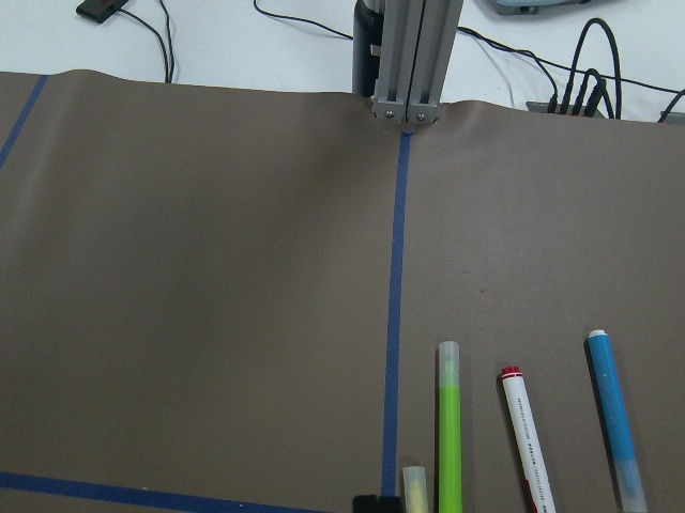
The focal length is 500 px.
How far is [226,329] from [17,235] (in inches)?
8.59

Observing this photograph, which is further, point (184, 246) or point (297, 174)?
point (297, 174)

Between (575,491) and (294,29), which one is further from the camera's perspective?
(294,29)

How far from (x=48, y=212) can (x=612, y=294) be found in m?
0.513

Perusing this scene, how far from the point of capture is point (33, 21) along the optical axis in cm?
74.9

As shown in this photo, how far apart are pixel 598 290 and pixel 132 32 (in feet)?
2.355

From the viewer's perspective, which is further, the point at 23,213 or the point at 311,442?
the point at 23,213

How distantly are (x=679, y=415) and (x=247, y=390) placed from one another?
33.4 cm

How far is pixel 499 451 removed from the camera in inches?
14.48

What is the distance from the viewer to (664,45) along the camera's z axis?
72.3cm

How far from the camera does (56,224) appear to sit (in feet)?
1.495

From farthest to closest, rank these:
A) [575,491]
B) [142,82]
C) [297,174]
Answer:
[142,82], [297,174], [575,491]

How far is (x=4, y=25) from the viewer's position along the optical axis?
74.6 cm

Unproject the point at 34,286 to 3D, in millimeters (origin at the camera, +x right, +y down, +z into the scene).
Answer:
(-265, 25, 427)

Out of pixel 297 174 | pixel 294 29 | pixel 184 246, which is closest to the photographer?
pixel 184 246

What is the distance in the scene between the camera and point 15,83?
54.0cm

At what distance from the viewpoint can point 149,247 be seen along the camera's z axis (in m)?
0.446

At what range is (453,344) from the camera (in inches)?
15.57

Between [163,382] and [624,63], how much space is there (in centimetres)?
73.0

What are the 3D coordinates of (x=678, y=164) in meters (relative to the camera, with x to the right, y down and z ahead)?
(0.336, -0.095, 0.495)

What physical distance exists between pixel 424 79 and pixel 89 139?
0.339 meters

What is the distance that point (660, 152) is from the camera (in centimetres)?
50.2

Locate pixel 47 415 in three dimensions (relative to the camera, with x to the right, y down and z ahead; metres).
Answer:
(-0.225, 0.120, 0.377)
